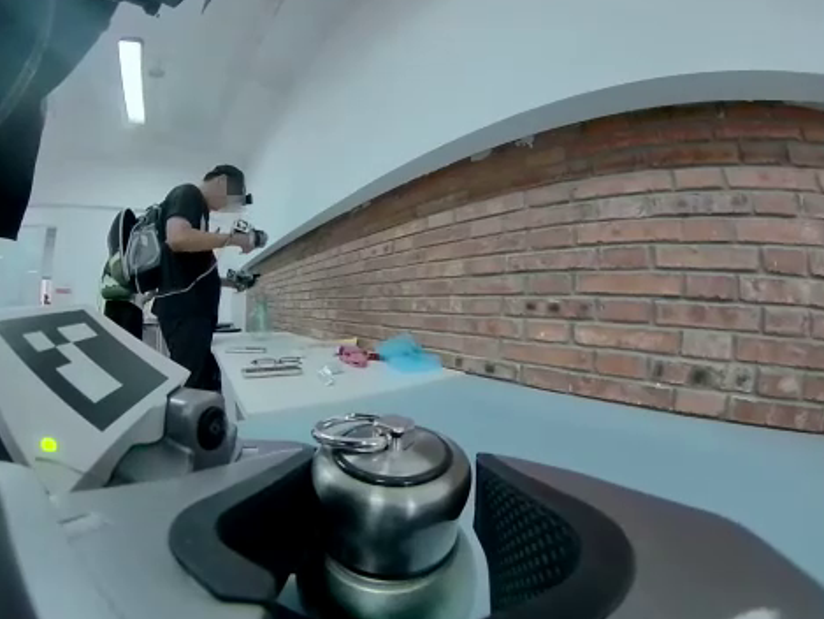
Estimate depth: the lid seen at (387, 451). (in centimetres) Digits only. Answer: 7.7
